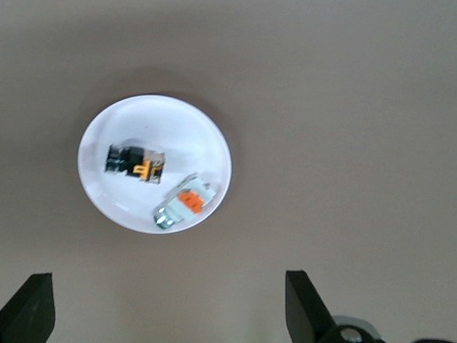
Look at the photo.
Which horizontal direction does the orange switch near [133, 162] take toward the pink plate near [209, 144] in this image, right or left? right
Moving forward 22 in, would the gripper's fingertips go farther than the pink plate near [209, 144]? yep
